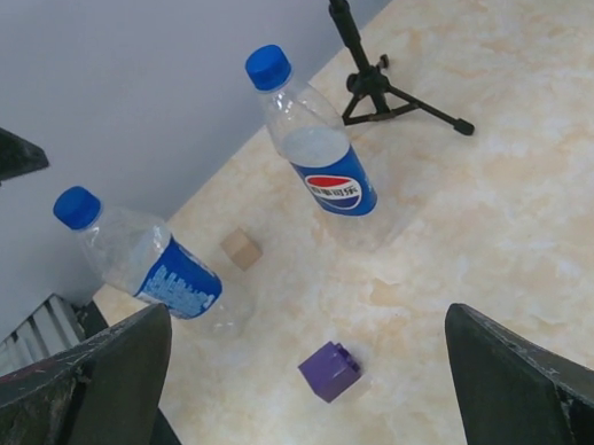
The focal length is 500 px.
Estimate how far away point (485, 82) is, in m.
0.576
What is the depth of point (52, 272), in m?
0.670
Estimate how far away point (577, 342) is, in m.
0.392
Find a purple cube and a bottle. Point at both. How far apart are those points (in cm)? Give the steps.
Purple cube: at (329, 369), depth ≈ 42.9 cm
Bottle: at (137, 256), depth ≈ 41.2 cm
Offset across the image ≈ 18.8 cm
Depth offset = 42.9 − 41.2 = 1.7 cm
Straight-line distance = √(offset across the image² + depth offset²) = √(18.8² + 1.7²) = 18.9 cm
